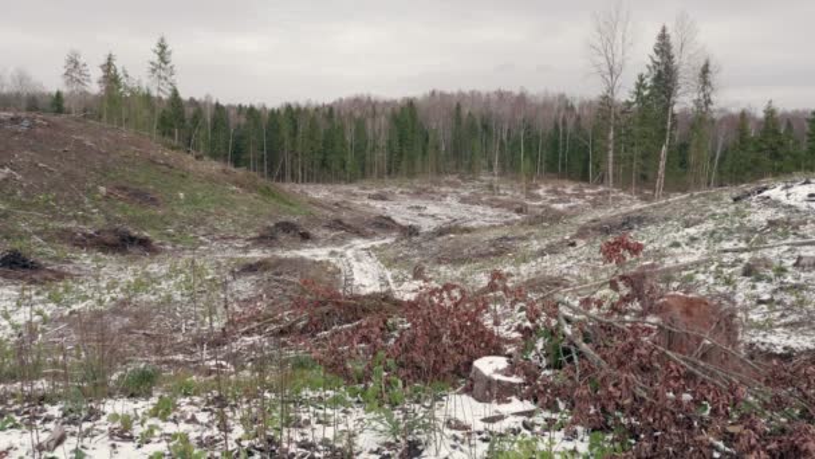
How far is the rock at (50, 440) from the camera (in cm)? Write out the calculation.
Edges: (39, 451), (65, 427)
True span ≈ 30.8 cm
Apparent span = √((65 - 39)² + (451 - 427)²) = 35 px
Focal length ≈ 510 px
Depth = focal length · true span / apparent span = 510 · 30.8 / 35 = 448.8 cm
